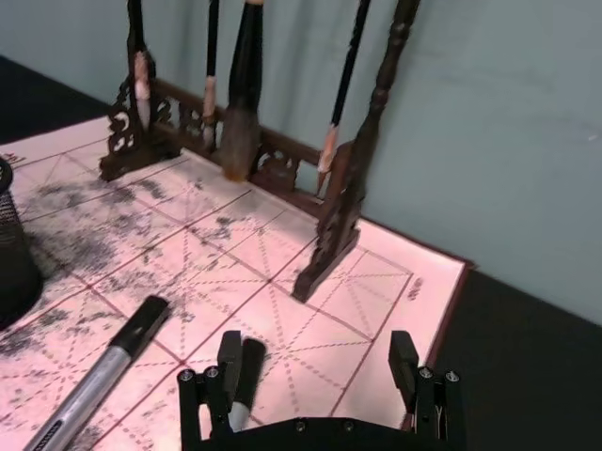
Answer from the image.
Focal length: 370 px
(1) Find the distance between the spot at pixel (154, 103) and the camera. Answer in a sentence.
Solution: Its depth is about 37.1 cm.
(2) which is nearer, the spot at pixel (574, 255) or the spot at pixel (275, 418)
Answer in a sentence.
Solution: Pretty sure it's the spot at pixel (275, 418).
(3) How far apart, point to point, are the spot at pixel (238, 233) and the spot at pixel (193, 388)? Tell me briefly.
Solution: ~23.9 cm
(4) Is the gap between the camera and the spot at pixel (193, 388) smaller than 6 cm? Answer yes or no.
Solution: No.
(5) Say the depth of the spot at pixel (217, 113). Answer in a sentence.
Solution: The spot at pixel (217, 113) sits about 32.6 cm away.
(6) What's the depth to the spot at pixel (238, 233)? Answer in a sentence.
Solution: That's 36.3 cm.
